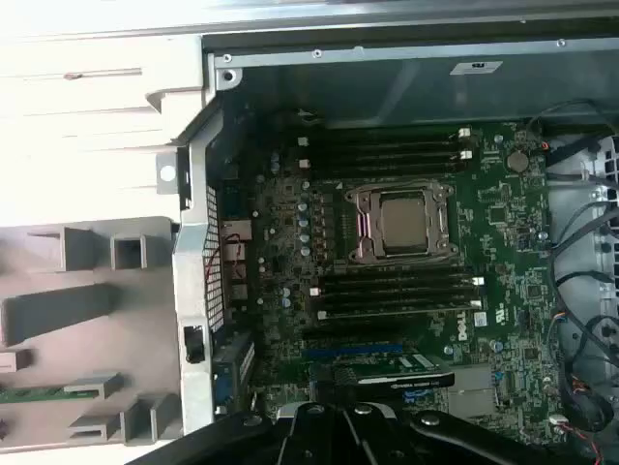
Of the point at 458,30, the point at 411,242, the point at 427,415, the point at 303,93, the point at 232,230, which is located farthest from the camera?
the point at 411,242

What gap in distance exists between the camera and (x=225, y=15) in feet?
1.252

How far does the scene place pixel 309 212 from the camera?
1.174 feet

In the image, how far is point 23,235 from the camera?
36.3cm

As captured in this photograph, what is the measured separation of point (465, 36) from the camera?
8.51 inches

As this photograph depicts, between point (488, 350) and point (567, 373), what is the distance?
7.8cm

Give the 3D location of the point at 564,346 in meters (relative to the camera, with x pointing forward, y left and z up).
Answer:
(0.364, -0.246, -0.104)

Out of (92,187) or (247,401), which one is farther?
(92,187)

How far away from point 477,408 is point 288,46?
340 mm

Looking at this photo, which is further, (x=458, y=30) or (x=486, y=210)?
(x=486, y=210)

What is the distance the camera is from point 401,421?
0.369ft

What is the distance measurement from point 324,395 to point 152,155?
1.034 feet

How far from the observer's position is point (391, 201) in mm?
354

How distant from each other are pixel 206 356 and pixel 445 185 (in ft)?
0.875

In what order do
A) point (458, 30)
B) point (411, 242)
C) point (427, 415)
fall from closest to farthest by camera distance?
point (427, 415) → point (458, 30) → point (411, 242)

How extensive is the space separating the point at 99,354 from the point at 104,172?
0.174m

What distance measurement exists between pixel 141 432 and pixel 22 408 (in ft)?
0.396

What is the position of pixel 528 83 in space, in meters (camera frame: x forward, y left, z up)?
(0.284, -0.165, 0.116)

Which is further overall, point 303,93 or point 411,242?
point 411,242

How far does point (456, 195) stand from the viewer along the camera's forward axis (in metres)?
0.363

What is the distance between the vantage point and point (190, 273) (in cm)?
20.4

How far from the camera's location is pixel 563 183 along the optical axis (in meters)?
0.377

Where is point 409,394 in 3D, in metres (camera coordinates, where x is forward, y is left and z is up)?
(0.341, -0.091, -0.140)
